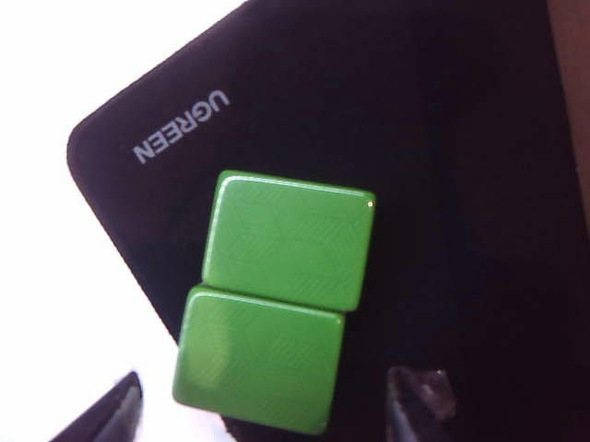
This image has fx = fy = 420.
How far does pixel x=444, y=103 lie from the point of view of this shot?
12.7 centimetres, roughly.
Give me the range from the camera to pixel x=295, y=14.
Estimated at 13.4 centimetres.
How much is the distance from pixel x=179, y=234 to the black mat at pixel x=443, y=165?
Estimated: 8.6 centimetres.
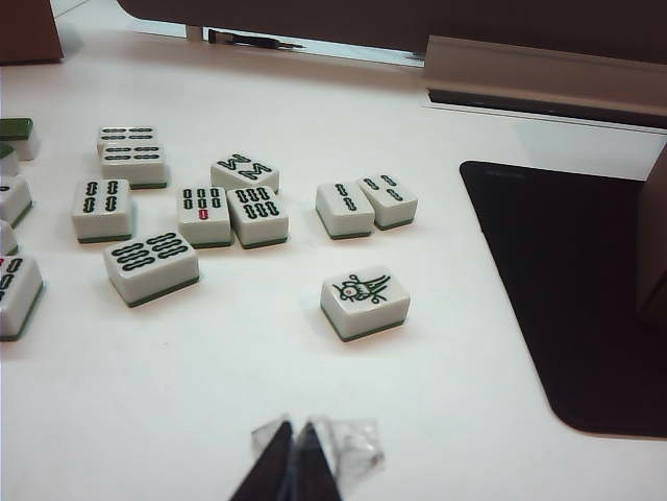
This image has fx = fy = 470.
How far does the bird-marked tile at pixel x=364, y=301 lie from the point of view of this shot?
26.4 centimetres, roughly.
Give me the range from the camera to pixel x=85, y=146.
Estimated at 40.7 centimetres.
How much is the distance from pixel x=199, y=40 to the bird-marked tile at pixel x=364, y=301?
Estimated: 57.0 centimetres.
